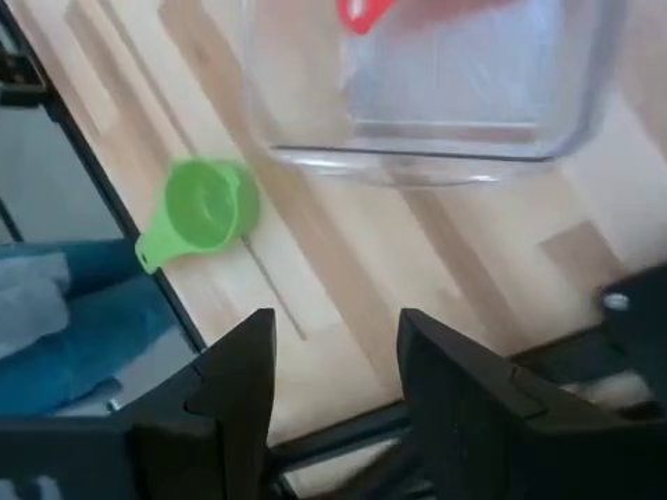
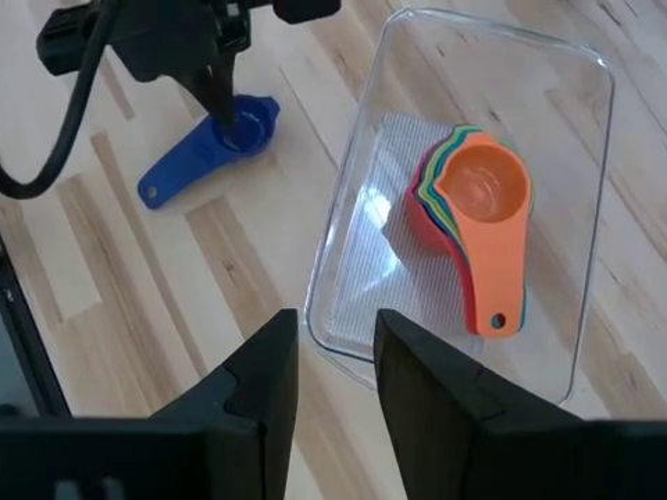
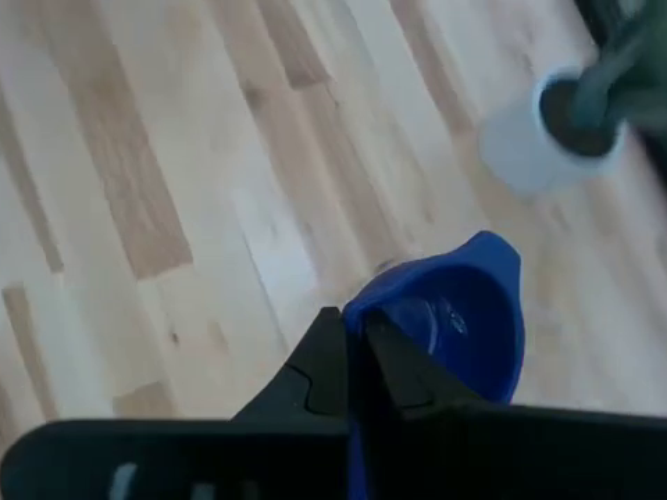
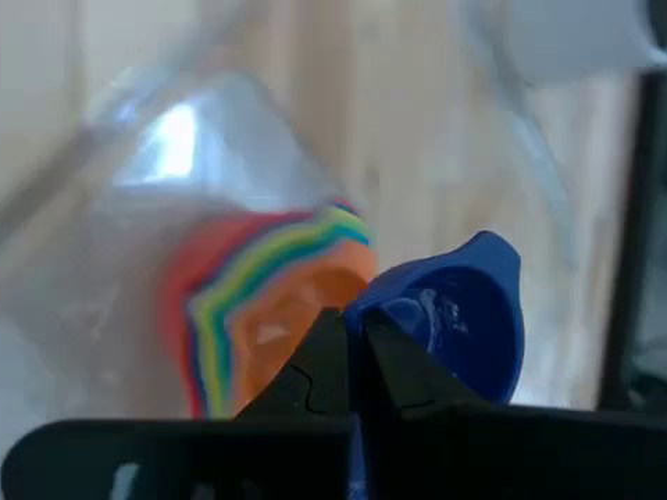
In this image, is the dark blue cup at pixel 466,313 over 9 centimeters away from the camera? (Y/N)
Y
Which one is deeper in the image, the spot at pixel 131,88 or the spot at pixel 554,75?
The spot at pixel 554,75
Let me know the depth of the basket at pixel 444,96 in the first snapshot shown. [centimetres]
Around 28.6 centimeters
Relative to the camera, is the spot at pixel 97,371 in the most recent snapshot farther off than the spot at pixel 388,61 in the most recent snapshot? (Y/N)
N
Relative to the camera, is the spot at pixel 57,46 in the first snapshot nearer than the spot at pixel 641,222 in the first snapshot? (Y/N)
N
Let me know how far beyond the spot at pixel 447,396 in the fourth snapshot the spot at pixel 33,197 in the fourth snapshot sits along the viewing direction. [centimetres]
Around 8.9 centimeters
